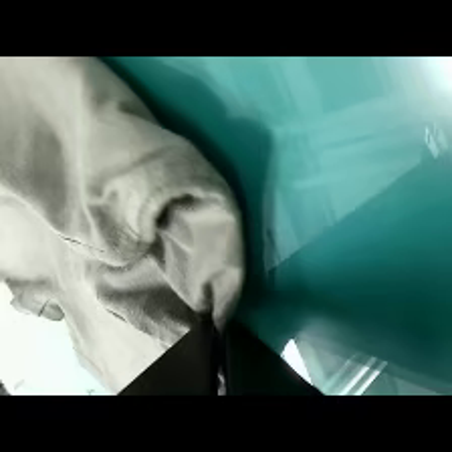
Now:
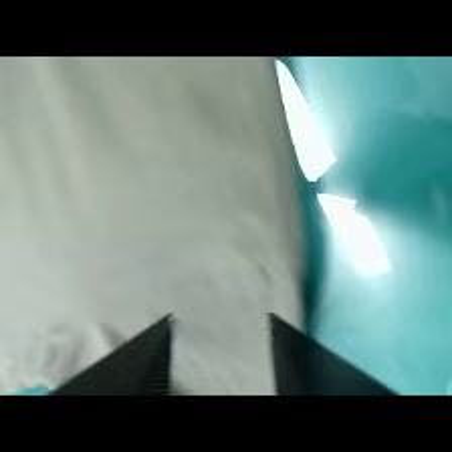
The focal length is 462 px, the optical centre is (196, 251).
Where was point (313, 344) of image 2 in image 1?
on the gripper
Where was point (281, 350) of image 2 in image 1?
on the gripper
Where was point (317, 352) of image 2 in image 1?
on the gripper
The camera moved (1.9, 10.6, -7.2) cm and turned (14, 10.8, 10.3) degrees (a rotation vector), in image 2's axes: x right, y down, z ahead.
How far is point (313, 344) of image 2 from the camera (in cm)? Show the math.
Same point in image 1: it moves with the camera, so can't triangulate
Estimated depth ≈ 13.6 cm
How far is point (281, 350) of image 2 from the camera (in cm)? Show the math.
Same point in image 1: it moves with the camera, so can't triangulate
Estimated depth ≈ 14.2 cm
